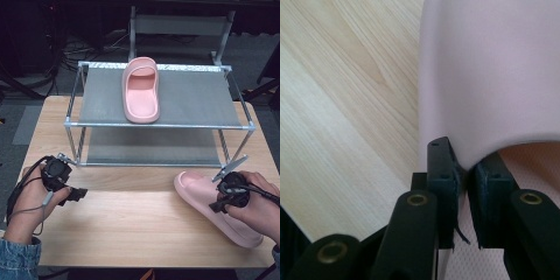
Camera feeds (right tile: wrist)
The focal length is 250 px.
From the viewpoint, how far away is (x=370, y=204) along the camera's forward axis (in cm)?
19.1

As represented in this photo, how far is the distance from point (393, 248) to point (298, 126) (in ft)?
0.573

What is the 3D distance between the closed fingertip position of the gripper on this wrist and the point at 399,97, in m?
0.094

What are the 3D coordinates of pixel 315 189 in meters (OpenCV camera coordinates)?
(-0.078, 0.038, 0.197)

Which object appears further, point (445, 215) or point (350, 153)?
point (350, 153)

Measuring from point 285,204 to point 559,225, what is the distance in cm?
19.9

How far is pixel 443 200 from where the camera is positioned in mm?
74

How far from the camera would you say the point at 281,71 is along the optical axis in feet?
0.673

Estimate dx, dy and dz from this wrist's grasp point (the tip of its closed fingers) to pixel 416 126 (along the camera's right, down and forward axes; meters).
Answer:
(-0.019, -0.016, 0.078)

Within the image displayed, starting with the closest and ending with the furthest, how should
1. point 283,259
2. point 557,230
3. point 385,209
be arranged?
point 557,230 < point 385,209 < point 283,259

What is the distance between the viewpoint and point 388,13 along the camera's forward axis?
196 mm

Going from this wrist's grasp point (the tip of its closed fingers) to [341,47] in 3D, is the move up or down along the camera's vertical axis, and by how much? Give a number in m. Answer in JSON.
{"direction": "up", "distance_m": 0.078}

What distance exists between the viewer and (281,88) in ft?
0.671

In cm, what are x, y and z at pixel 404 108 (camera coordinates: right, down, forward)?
(-1.1, -2.4, 19.1)

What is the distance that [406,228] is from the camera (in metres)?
0.059

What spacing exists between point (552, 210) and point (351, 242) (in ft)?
0.163

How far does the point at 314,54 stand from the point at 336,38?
0.021m

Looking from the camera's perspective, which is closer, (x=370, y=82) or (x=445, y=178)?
(x=445, y=178)

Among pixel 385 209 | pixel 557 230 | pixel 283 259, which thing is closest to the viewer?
pixel 557 230

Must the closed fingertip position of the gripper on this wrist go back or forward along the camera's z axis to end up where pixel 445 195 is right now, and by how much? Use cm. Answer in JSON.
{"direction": "back", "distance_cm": 3.8}

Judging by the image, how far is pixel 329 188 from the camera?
196 mm

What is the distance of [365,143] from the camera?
19.4 centimetres

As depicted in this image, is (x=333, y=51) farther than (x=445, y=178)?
Yes

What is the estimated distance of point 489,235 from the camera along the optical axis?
7.4 cm

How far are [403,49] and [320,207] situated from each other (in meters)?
0.134

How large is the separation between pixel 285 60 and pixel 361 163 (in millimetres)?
102

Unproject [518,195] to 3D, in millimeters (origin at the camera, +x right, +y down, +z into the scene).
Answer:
(27, 15, 68)
